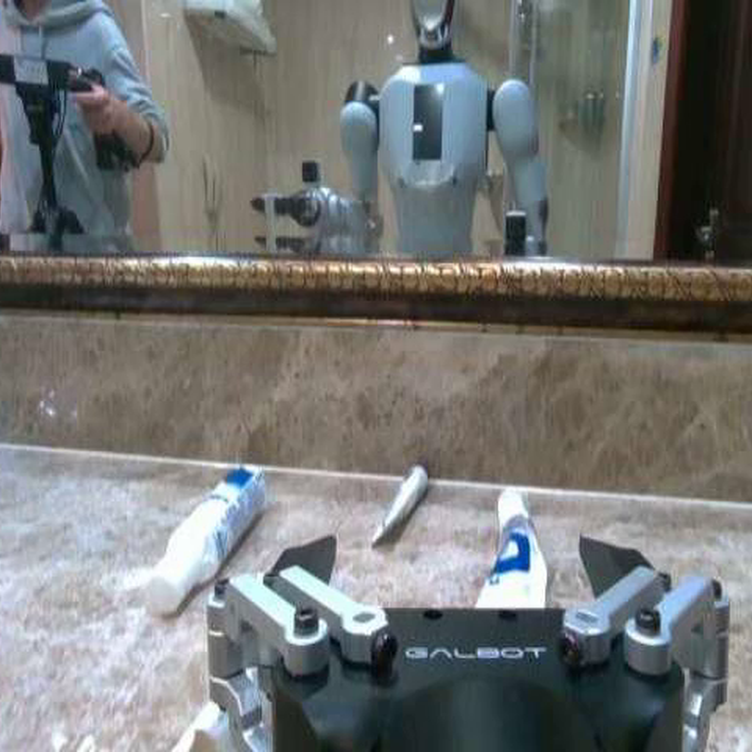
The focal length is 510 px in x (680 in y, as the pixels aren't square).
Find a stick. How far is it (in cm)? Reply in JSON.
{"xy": [400, 502], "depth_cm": 46.9}
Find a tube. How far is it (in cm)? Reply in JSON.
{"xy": [209, 538], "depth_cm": 39.5}
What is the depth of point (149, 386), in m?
0.58
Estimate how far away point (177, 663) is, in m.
0.33
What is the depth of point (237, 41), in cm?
234.3
